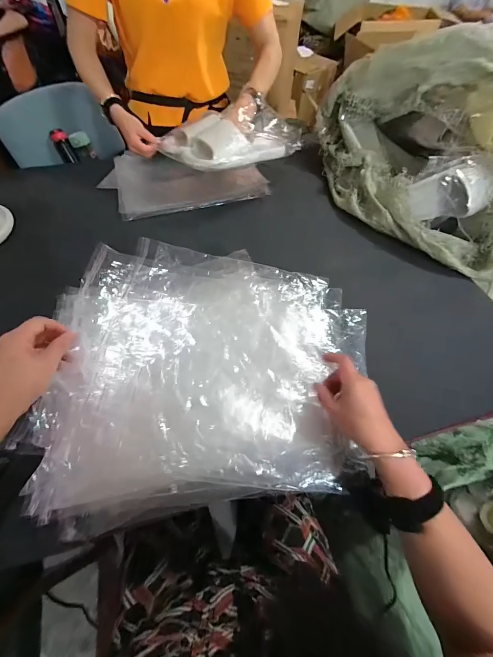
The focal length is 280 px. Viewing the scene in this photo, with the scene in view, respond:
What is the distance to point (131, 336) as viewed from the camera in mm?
455

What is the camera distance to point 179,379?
0.444 meters

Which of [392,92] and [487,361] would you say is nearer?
[487,361]

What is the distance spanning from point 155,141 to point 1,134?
92.8cm

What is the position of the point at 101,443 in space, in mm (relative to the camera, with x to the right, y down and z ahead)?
(-208, 165, 399)

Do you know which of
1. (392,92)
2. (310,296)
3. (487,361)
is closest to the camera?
(310,296)

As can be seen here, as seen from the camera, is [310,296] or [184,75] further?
[184,75]

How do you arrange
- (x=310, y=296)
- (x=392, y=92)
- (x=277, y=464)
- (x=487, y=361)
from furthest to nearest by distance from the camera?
(x=392, y=92) > (x=487, y=361) > (x=310, y=296) > (x=277, y=464)

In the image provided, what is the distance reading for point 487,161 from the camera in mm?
598

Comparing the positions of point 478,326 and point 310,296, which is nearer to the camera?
point 310,296

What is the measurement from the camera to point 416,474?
0.315 metres

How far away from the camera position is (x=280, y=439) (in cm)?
41.0

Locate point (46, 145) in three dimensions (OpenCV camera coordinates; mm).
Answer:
(-909, -832, 1263)

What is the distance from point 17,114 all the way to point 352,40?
6.621 ft

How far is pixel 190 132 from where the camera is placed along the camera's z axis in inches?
26.65

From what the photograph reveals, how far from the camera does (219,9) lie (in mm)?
644

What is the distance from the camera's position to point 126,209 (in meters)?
0.728

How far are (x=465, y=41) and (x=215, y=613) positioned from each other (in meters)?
1.133

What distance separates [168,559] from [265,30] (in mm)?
1188

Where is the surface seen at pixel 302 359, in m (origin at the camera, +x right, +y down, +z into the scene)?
(0.096, 0.052, 0.473)

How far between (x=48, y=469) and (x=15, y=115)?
147.6 centimetres

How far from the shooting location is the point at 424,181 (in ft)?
2.105

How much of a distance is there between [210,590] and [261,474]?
0.152 m
